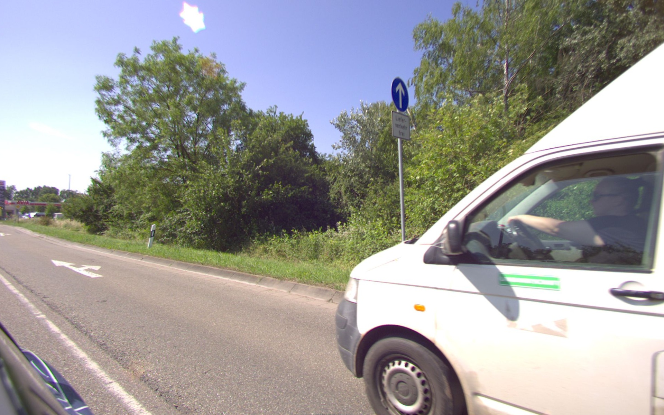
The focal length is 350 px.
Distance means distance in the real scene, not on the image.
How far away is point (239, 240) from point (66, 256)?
6.13 meters

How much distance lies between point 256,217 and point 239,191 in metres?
1.43

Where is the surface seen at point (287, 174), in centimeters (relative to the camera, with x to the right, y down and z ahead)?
(-224, -175, 1967)

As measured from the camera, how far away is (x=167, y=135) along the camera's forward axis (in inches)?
617

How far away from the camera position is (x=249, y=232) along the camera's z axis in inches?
575

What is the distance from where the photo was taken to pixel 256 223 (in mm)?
15199

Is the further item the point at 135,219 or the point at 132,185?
the point at 135,219

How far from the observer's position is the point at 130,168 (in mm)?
15665

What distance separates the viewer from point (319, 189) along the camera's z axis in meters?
20.8

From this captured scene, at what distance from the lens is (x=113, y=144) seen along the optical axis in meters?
16.5

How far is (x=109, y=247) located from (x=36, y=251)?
3607 millimetres

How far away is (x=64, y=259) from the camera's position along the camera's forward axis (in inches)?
456

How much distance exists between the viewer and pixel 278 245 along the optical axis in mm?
12035

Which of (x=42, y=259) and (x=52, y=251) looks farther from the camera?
(x=52, y=251)

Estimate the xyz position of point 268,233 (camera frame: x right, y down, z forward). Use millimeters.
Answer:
(-2525, 1140, 14948)

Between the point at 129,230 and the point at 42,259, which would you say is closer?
the point at 42,259

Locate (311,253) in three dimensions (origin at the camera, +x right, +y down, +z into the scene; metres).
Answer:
(-0.51, 1.49, 11.26)

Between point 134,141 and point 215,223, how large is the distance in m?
5.70

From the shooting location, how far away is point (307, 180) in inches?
837

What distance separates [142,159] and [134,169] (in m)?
0.64

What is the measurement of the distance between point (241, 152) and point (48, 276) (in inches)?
357

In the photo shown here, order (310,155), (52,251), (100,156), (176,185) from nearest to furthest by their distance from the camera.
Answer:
(52,251) → (100,156) → (176,185) → (310,155)

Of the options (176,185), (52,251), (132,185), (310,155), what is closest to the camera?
(52,251)
